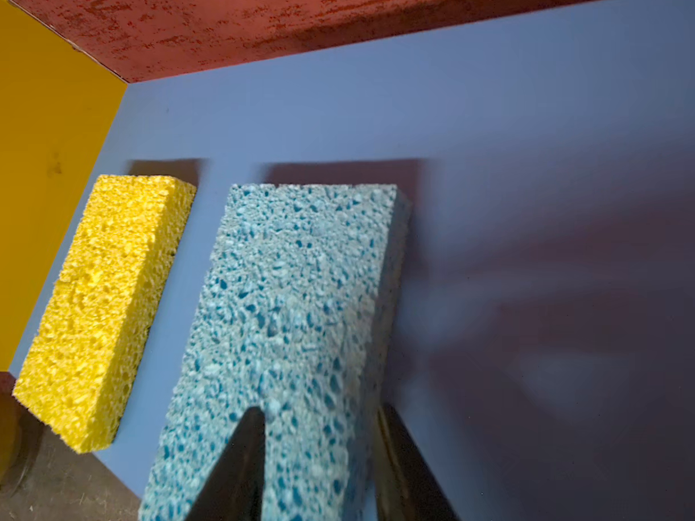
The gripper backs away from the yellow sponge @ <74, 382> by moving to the right.
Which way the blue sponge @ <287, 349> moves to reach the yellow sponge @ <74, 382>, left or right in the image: left.
